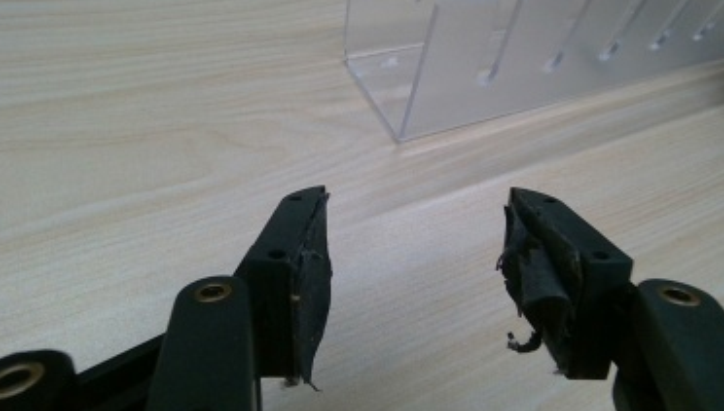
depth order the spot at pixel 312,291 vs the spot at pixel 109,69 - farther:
The spot at pixel 109,69
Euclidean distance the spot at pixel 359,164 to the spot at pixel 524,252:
110 mm
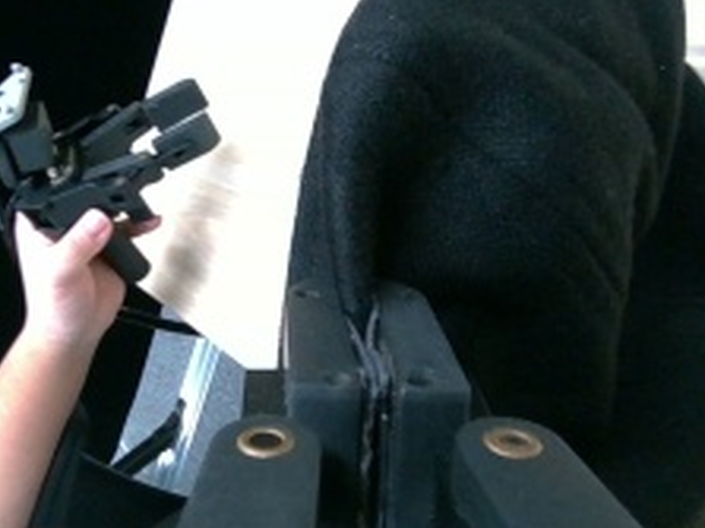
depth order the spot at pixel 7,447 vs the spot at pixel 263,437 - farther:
The spot at pixel 7,447
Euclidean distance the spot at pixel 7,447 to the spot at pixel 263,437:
465 mm
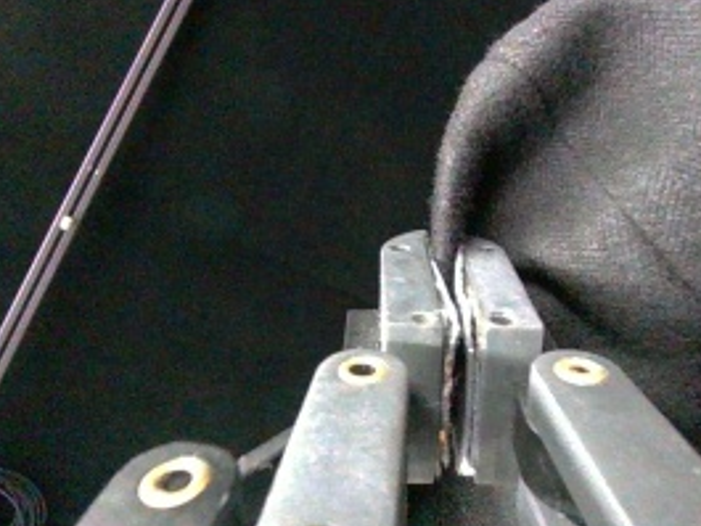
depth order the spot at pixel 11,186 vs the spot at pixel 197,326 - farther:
The spot at pixel 197,326
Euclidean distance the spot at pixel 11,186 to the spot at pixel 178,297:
360 mm
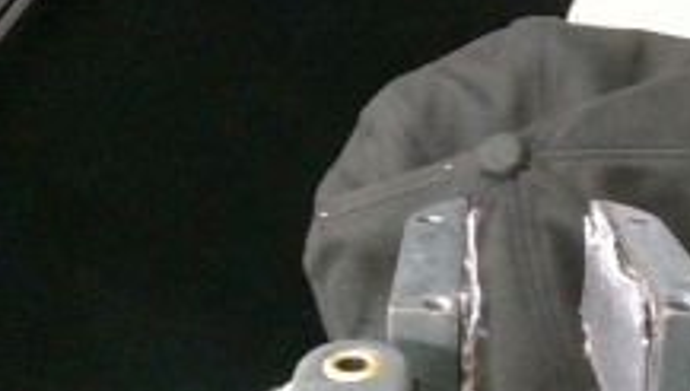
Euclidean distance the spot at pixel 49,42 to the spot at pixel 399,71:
591 mm
